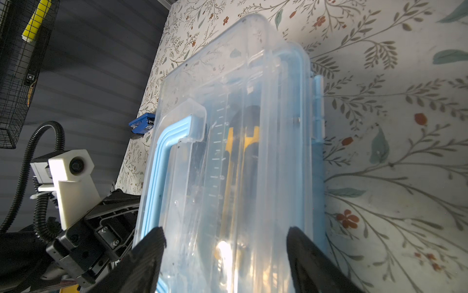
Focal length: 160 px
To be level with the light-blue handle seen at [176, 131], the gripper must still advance 3 in.
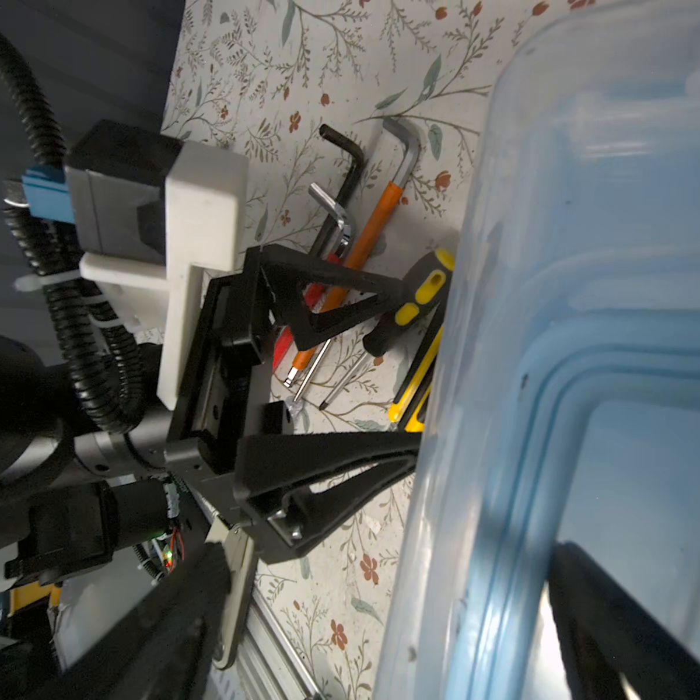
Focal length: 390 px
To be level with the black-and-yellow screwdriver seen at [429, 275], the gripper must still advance 6 in.
